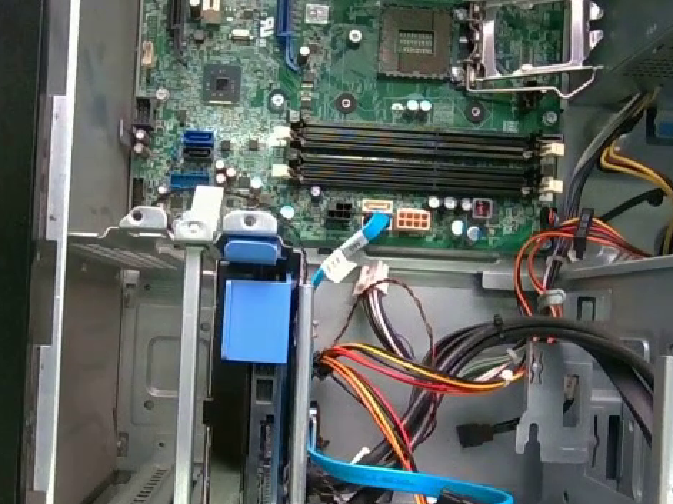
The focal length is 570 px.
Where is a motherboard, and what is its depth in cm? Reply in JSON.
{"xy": [299, 84], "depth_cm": 32.4}
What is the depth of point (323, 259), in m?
0.331
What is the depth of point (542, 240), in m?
0.306
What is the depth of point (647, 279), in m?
0.240
